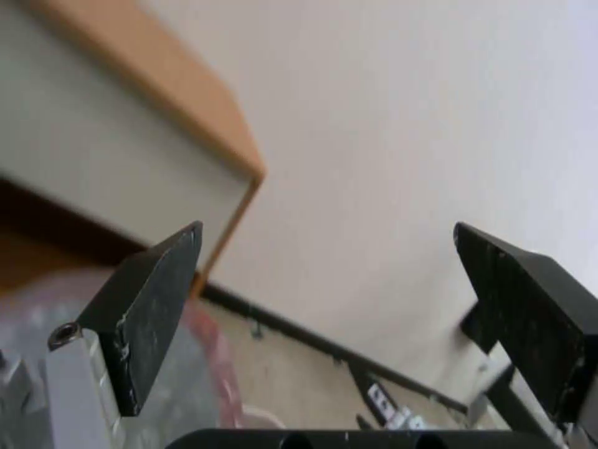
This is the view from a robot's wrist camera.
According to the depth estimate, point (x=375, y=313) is 1242mm from the camera.
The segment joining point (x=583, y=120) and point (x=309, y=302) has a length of 1169mm.
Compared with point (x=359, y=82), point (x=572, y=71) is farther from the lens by 249mm.
